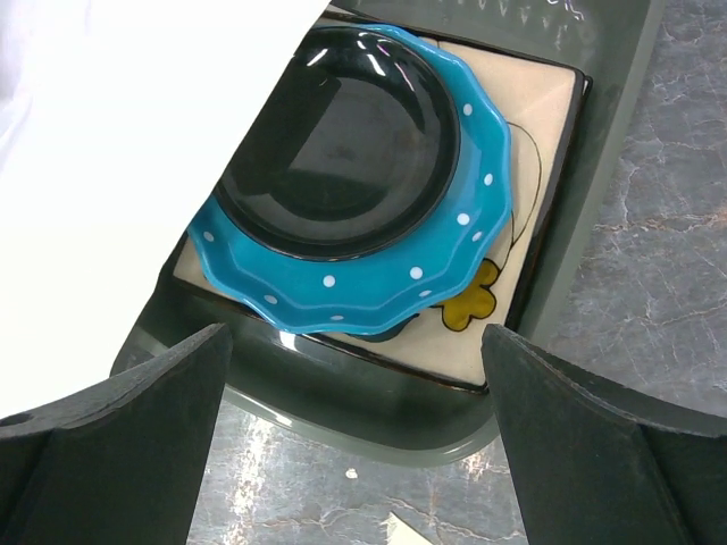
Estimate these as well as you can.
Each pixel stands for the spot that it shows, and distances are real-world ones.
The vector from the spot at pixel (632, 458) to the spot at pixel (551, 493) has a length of 0.035 meters.
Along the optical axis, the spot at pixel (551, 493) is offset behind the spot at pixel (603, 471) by 0.021 meters.
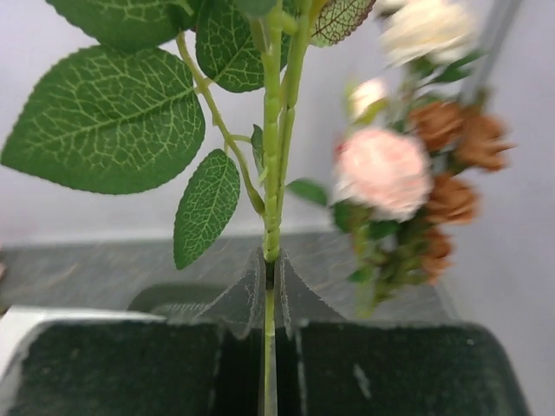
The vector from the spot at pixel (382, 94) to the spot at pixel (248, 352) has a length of 0.247 meters.
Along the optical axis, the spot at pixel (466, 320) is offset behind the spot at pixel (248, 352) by 0.598 meters.
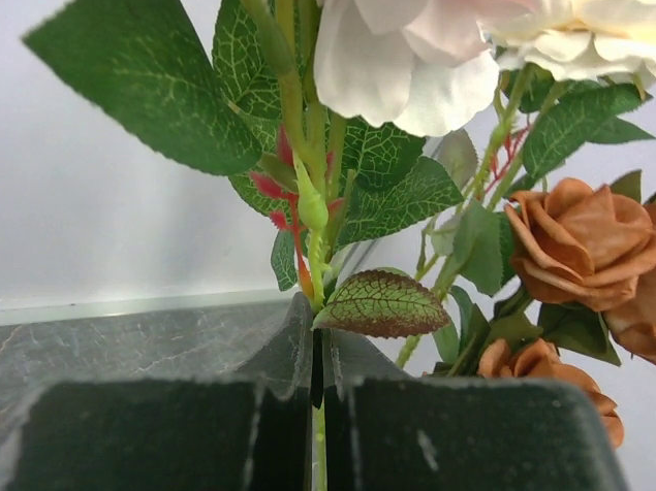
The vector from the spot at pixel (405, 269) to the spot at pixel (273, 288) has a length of 0.222 meters.
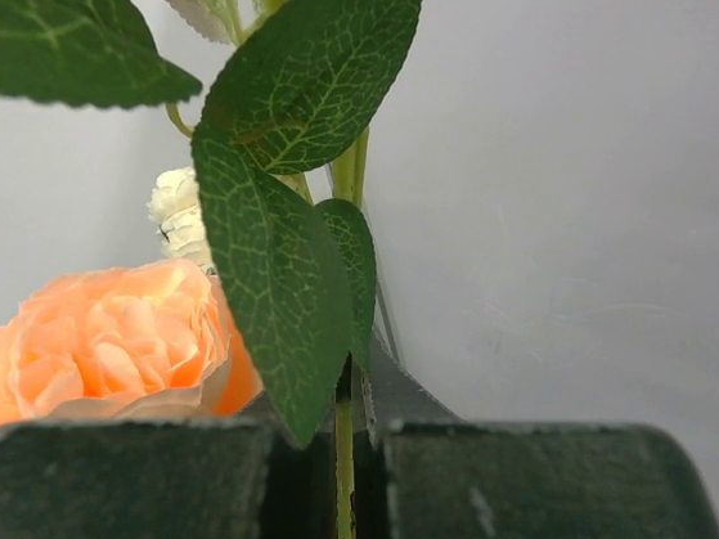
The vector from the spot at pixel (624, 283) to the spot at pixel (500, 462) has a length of 0.392 meters.
